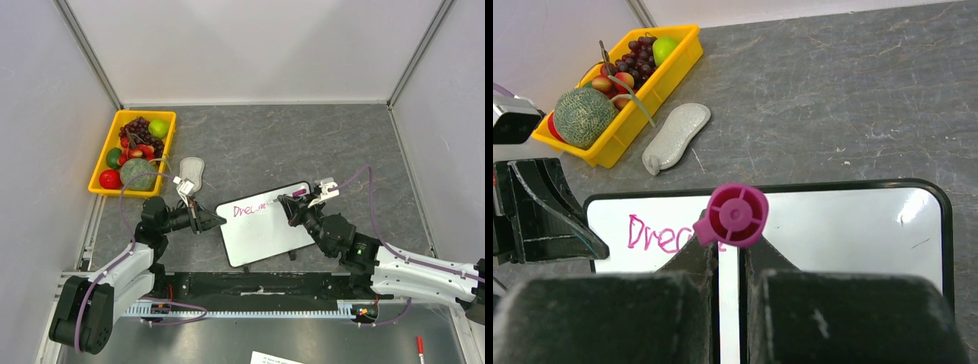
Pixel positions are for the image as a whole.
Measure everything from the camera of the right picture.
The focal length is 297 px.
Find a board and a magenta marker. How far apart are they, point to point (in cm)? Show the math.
Board: pixel (849, 227), depth ≈ 19.7 cm
Magenta marker: pixel (735, 215), depth ≈ 8.2 cm
Difference in the image plane ≈ 7.9 cm
Depth difference = 19.7 - 8.2 = 11.5 cm
Total distance = √(difference in the image plane² + depth difference²) = √(7.9² + 11.5²) = 14.0 cm
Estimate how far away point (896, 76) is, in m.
0.433
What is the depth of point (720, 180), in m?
0.448
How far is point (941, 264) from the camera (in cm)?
17.9
